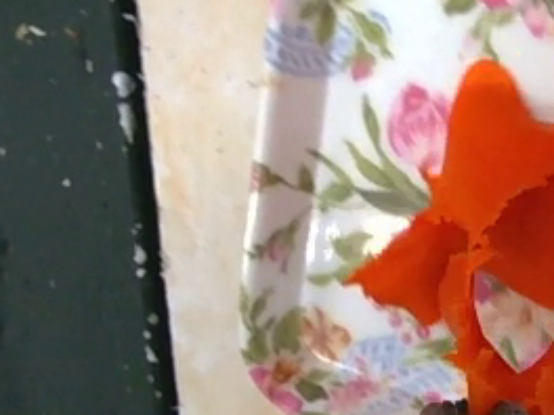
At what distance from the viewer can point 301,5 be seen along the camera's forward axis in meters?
0.215

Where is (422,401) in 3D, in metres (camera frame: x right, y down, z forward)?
(0.038, 0.051, 0.235)

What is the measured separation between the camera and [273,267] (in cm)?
23.9

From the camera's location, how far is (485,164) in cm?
20.4

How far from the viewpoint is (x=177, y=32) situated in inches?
9.62

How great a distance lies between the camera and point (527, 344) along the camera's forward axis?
220mm

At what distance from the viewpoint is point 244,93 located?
0.240m

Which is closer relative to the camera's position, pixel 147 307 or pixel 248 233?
pixel 248 233

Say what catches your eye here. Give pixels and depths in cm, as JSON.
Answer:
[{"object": "black base rail", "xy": [7, 208], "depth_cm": 27.6}]

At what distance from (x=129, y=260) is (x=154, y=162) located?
0.095 feet

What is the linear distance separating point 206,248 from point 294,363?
39 millimetres

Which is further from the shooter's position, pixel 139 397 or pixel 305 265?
pixel 139 397

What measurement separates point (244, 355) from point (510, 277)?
0.073 m

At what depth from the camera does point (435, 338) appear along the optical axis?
23.0 cm

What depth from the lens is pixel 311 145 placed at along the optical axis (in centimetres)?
23.0

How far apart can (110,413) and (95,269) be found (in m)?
0.044

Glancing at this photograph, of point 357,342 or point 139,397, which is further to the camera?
point 139,397

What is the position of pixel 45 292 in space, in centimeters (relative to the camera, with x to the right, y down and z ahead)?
(-6.3, 2.5, 27.8)
